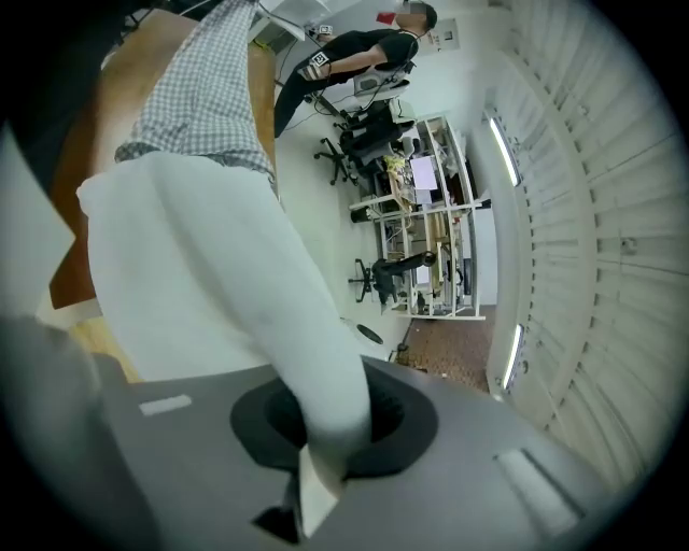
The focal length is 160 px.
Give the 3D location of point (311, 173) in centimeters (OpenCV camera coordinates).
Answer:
(-38.4, -110.3, 165.9)

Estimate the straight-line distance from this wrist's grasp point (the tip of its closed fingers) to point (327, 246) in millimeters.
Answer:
1801

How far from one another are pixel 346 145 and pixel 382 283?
1.640 meters

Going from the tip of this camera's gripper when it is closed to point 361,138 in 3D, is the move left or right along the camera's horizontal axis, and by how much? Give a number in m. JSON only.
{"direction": "right", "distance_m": 0.165}

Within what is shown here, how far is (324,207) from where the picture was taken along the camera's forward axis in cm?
182.8

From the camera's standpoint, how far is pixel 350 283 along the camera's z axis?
222.1cm

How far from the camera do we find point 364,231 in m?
2.596

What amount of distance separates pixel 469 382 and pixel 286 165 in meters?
4.812

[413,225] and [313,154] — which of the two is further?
[413,225]

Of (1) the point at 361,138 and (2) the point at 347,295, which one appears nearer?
(1) the point at 361,138

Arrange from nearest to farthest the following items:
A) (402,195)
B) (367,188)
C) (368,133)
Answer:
(368,133), (402,195), (367,188)

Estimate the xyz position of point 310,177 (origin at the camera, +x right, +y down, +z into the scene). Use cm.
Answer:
(-39.2, -105.5, 165.0)

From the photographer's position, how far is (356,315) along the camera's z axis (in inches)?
91.59

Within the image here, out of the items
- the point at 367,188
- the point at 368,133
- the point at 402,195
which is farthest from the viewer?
the point at 367,188

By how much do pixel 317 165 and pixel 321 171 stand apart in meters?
0.092

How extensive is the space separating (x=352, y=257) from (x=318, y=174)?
3.806ft

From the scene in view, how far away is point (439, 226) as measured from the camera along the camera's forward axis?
2.444 meters

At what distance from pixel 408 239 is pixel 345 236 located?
4.346 feet

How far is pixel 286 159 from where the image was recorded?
54.50 inches

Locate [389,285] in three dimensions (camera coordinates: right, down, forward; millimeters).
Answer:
(548, 171, 2044)

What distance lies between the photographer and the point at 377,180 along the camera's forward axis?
2.779m

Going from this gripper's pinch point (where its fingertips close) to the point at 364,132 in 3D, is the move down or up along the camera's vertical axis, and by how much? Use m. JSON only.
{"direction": "up", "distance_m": 1.501}

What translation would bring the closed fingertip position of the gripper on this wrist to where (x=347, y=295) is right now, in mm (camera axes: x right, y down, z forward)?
(22, 252, 2039)

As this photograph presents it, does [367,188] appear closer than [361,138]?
No

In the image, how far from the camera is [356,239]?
239.5 cm

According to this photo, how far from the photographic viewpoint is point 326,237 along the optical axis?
6.064 feet

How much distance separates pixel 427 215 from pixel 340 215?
149.5 centimetres
